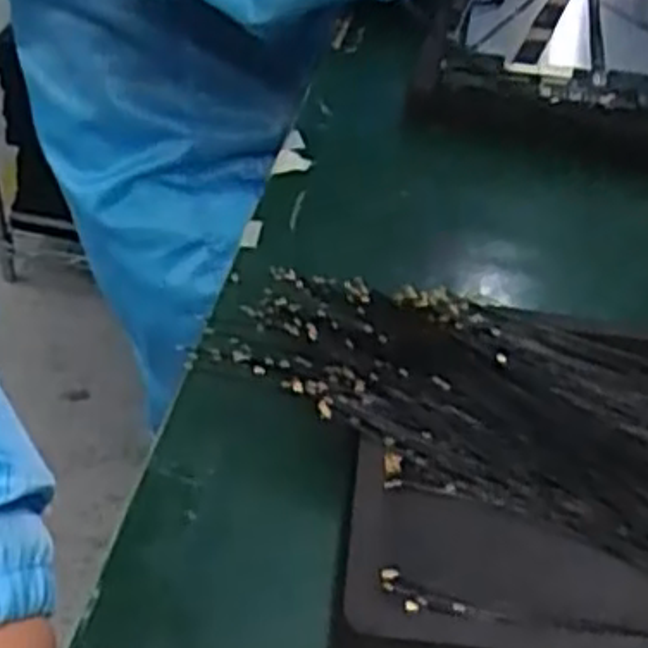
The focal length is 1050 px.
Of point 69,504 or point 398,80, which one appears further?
point 69,504

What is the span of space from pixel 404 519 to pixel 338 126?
0.281 meters

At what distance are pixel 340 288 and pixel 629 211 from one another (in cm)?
17.7

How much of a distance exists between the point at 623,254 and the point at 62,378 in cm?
106.8

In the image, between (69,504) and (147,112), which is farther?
(69,504)

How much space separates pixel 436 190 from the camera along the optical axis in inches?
20.87

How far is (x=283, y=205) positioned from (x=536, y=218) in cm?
12.7

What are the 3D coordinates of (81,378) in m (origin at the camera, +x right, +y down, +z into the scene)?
(-0.327, 0.073, 1.430)

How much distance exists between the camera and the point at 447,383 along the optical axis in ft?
1.254

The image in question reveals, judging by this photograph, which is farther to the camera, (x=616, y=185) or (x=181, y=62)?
(x=181, y=62)

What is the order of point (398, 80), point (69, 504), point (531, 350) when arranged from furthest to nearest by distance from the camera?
point (69, 504)
point (398, 80)
point (531, 350)

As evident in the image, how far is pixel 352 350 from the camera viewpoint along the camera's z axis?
1.281 feet

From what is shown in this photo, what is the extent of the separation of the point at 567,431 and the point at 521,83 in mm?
260

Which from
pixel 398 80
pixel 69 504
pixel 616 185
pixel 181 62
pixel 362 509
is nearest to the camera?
pixel 362 509

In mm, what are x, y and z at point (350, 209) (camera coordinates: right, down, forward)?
(13, -57, 521)

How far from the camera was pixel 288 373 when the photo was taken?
37.7 centimetres

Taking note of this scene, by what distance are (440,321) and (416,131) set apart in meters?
0.188

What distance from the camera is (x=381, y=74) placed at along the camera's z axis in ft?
1.982

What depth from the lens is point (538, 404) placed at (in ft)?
1.267

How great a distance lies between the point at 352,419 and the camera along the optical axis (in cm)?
36.9

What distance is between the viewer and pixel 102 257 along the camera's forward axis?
0.863 metres

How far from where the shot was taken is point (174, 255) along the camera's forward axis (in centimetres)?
83.4

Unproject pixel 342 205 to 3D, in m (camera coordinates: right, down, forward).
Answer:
(0.009, -0.059, 0.523)
